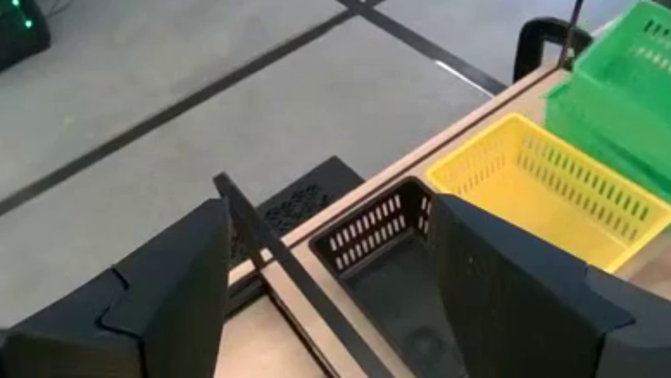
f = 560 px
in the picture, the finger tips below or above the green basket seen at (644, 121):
Below.
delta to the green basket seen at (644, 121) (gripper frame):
Right: 27.3 cm / down: 8.9 cm / forward: 30.8 cm.
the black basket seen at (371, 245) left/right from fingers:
Right: 7.4 cm.
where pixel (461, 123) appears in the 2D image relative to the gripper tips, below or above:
Above.
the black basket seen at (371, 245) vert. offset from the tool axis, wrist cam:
Down: 21.7 cm.
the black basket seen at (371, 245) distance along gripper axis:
33.6 cm.
